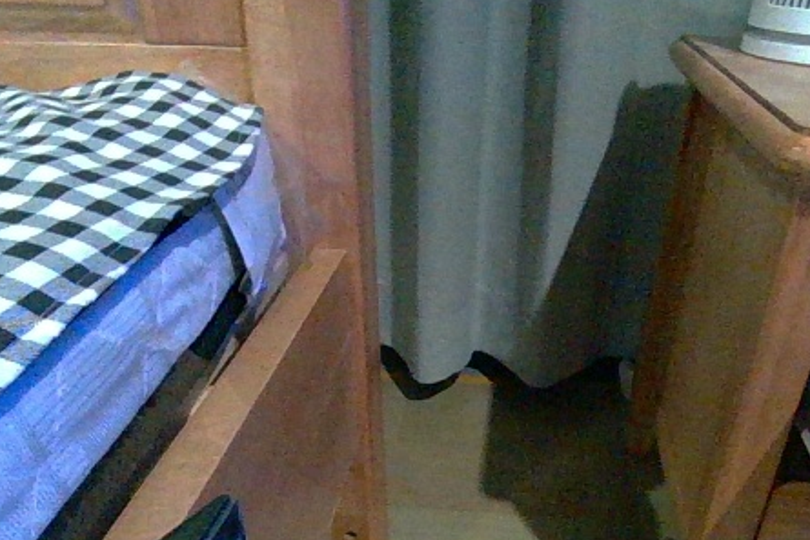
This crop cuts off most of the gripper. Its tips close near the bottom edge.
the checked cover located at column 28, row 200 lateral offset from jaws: Left: 7 in.
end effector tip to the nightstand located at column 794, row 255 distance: 14 in.
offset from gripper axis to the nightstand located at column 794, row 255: Right: 7 in, down: 3 in.
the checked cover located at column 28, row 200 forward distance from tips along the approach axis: 7 in.
